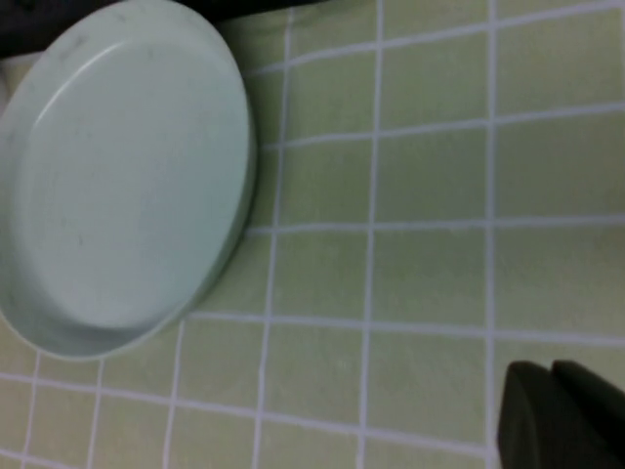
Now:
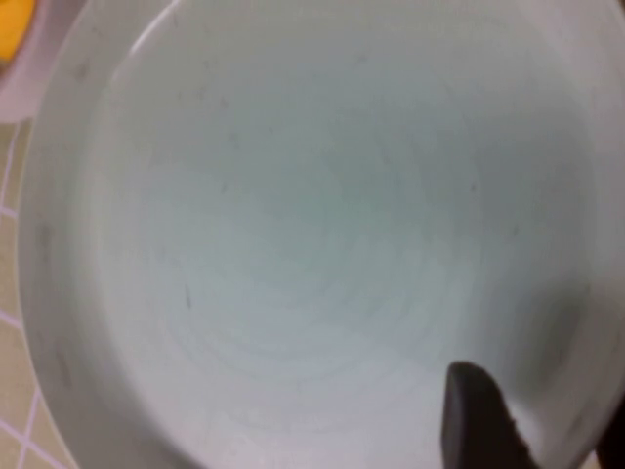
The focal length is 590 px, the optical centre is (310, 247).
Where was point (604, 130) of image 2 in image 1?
[242, 104]
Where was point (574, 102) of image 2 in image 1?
[230, 96]
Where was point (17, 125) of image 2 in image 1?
out of view
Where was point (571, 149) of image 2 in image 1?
[232, 116]
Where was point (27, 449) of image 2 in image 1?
out of view
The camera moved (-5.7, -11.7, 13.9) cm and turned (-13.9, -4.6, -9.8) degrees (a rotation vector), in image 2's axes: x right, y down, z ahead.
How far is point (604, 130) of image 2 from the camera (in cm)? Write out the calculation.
Match in image 1: (242, 104)
Lens distortion: small
Corrected for the turn = (242, 104) rotated by (13.9, 4.6, 9.8) degrees = (326, -65)
Parallax in x = 326 - 604 = -278 px
Pixels from centre = 326 - 310 = 16 px
Depth = (focal length · move right - pixels from centre · move ahead) / parallax = (590 · (-5.7) - 16 · 13.9) / (-278) = (-3363 - 222.4) / (-278) = -3585.4 / (-278) = 12.9 cm
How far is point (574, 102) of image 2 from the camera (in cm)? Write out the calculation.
Match in image 1: (230, 96)
Lens distortion: small
Corrected for the turn = (230, 96) rotated by (13.9, 4.6, 9.8) degrees = (315, -77)
Parallax in x = 315 - 574 = -259 px
Pixels from centre = 315 - 310 = 5 px
Depth = (focal length · move right - pixels from centre · move ahead) / parallax = (590 · (-5.7) - 5 · 13.9) / (-259) = (-3363 - 69.5) / (-259) = -3432.5 / (-259) = 13.3 cm
